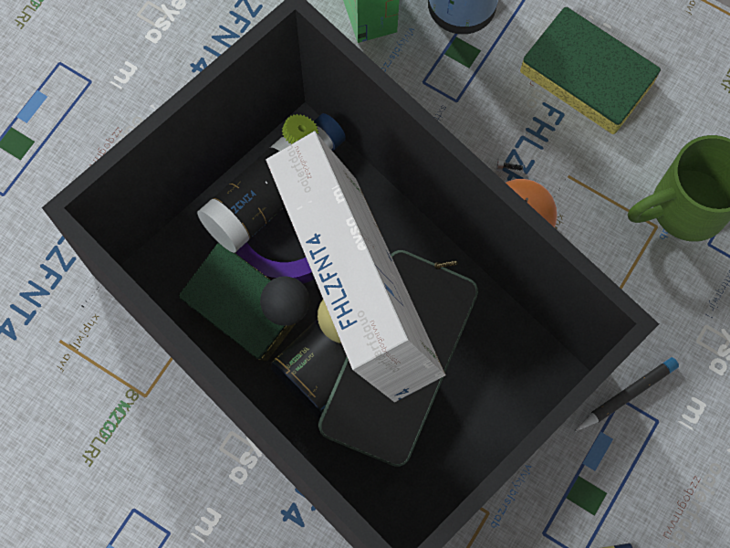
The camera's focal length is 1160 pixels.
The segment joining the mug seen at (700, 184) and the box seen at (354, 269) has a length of 41 centimetres.
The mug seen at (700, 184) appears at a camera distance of 104 centimetres.
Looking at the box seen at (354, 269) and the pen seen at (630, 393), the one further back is the pen.
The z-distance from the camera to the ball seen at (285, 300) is 91 centimetres.
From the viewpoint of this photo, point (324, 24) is 90 centimetres away.
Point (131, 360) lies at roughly 100 centimetres from the camera.
